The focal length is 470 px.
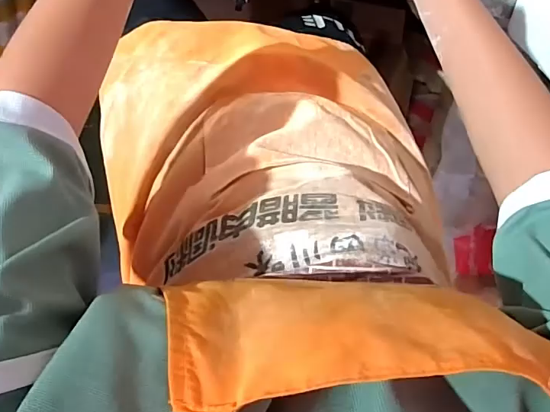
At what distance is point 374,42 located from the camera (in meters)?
1.023

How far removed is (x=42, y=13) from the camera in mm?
276

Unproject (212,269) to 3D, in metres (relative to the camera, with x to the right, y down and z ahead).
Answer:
(-0.047, 0.049, 0.354)

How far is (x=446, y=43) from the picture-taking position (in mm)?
360

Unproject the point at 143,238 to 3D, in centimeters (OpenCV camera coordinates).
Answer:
(-12.5, 3.3, 43.6)

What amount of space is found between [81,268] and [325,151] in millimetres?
262

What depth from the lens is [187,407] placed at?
181 millimetres

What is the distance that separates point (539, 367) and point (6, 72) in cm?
36.4

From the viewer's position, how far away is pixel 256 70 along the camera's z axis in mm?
502

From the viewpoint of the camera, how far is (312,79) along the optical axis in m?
0.517

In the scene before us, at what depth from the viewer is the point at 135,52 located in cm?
54.4

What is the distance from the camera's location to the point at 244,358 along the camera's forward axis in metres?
0.205

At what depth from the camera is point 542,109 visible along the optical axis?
1.084 ft

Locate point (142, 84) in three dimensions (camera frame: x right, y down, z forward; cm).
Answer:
(-15.3, -13.9, 51.2)

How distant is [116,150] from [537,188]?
42.7 centimetres
